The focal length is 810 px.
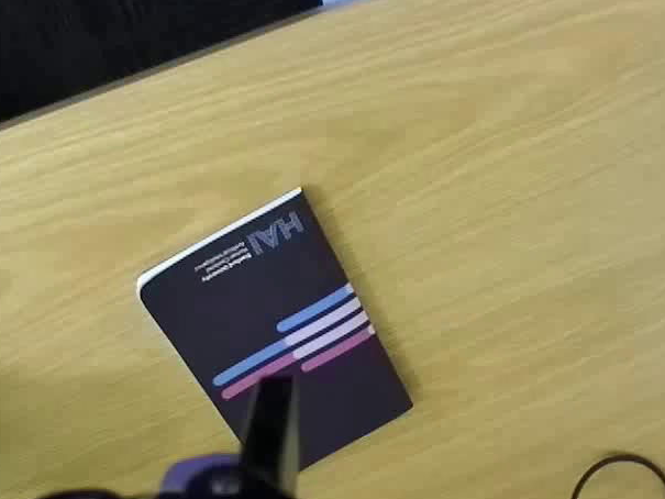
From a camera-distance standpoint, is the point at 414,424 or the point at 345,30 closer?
the point at 345,30

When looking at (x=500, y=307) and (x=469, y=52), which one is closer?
(x=469, y=52)

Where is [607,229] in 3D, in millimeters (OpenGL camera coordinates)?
(219, 16, -636)

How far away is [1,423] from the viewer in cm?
57.4

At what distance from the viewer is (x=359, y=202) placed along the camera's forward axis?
57.5 cm

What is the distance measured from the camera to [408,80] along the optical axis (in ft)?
1.80

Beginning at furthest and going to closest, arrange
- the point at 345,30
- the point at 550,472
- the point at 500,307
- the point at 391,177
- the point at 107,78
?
the point at 107,78 → the point at 550,472 → the point at 500,307 → the point at 391,177 → the point at 345,30

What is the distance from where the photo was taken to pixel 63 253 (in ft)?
1.77

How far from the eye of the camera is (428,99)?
21.97 inches

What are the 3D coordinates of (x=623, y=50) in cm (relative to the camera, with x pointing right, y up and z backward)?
(20.9, 14.3, -58.0)

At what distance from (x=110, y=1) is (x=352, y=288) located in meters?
0.84

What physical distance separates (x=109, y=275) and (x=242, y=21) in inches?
32.85

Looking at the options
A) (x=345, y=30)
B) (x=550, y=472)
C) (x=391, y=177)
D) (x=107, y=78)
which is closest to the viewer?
(x=345, y=30)

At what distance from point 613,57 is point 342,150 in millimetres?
208

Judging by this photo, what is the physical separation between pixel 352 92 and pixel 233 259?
0.14m

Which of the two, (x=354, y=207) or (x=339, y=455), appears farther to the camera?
(x=339, y=455)

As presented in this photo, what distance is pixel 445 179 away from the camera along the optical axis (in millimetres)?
584

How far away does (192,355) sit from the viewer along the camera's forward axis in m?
0.58

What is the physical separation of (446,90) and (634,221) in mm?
201

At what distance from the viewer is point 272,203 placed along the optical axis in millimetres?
557

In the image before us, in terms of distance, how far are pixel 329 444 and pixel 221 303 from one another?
15.7cm

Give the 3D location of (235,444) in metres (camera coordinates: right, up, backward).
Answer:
(-0.076, -0.154, -0.628)

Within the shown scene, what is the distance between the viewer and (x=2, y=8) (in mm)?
1217
